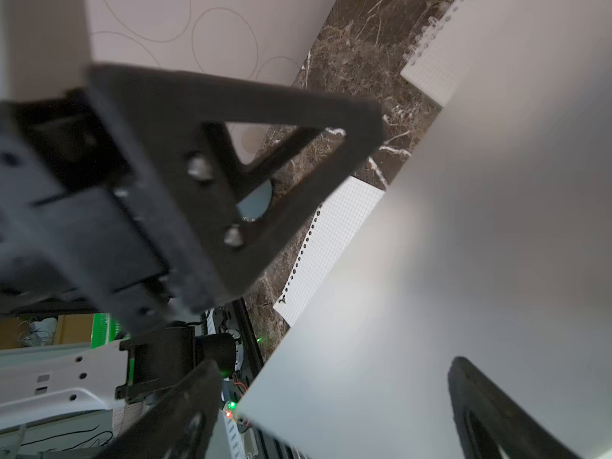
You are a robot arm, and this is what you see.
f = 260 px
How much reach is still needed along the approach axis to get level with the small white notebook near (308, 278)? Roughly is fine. About 9in.
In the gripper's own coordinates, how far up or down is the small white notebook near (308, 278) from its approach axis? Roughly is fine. 5in down.
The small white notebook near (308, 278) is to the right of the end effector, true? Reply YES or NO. NO.
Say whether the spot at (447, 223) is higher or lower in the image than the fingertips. Higher.
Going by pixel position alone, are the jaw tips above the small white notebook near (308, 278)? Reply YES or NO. NO.
